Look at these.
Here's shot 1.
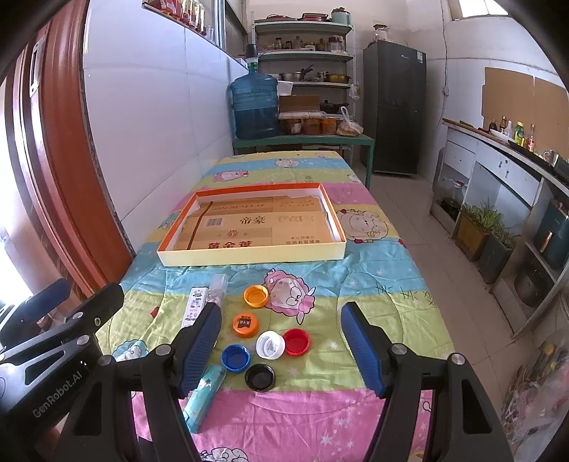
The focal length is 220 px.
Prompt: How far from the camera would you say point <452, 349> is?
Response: 18.9 cm

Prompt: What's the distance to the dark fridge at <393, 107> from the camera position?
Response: 160.3 cm

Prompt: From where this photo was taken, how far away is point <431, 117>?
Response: 163.0 cm

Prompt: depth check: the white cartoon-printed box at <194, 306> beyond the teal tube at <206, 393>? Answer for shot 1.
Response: yes

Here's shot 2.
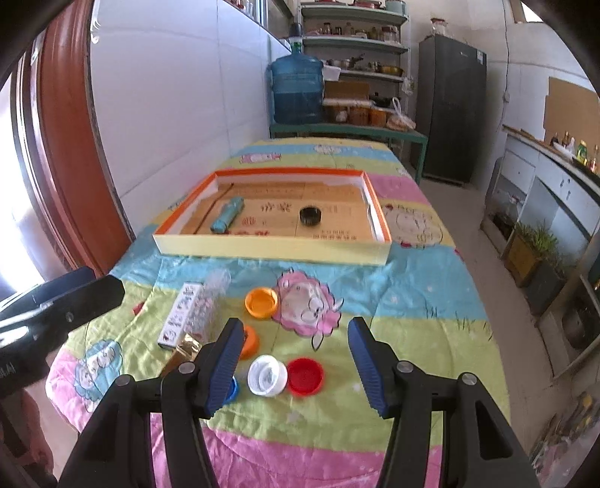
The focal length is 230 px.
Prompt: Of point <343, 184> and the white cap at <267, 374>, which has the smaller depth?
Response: the white cap at <267, 374>

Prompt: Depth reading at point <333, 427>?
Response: 13.4 cm

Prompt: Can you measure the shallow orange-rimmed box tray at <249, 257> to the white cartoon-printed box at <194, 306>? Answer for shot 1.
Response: 11.0 cm

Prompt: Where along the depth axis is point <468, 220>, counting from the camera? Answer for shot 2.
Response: 132.6 cm

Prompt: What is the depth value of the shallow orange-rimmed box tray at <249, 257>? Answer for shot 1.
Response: 32.4 cm

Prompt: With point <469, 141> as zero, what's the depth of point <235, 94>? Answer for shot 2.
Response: -89.7 cm

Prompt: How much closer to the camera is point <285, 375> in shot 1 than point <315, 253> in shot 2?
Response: 5.8 cm

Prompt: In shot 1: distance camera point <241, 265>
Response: 33.3 cm

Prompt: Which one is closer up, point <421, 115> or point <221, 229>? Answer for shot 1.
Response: point <221, 229>

